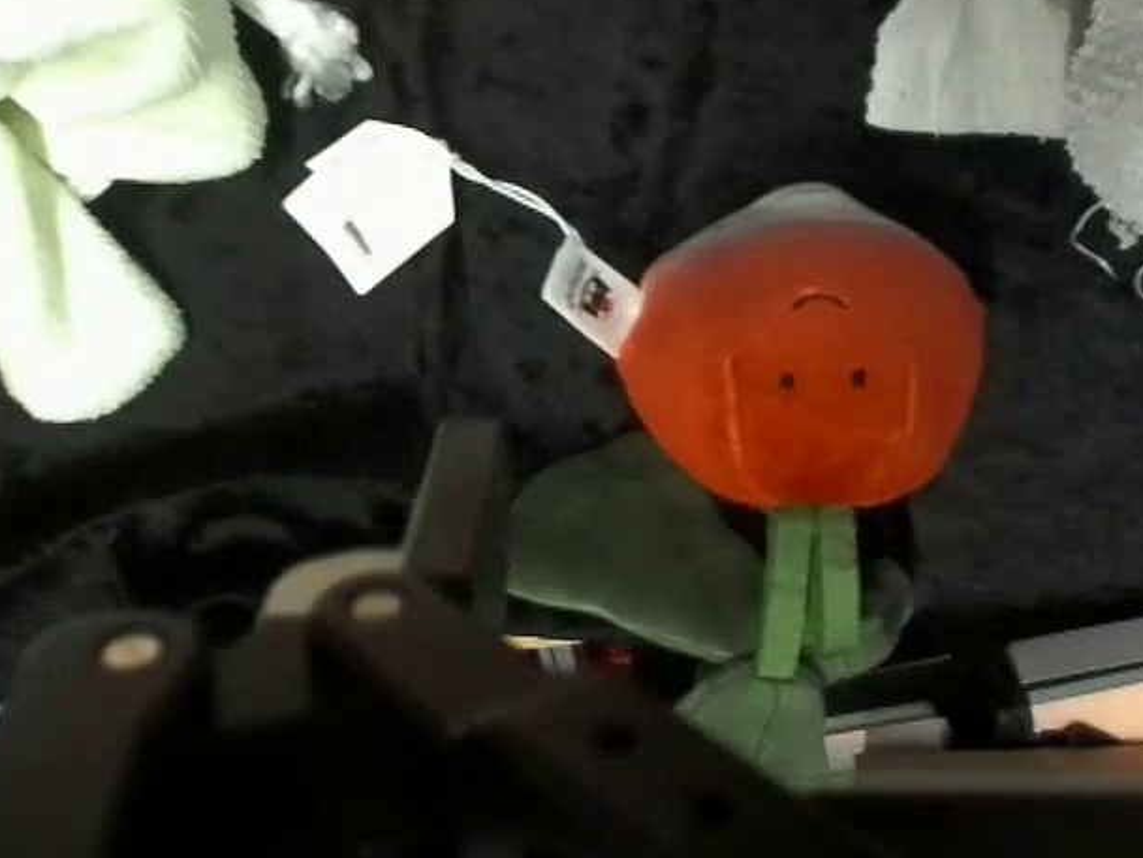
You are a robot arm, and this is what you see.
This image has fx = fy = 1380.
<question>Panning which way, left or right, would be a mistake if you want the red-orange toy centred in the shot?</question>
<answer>Left</answer>
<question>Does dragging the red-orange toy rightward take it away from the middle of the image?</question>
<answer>Yes</answer>
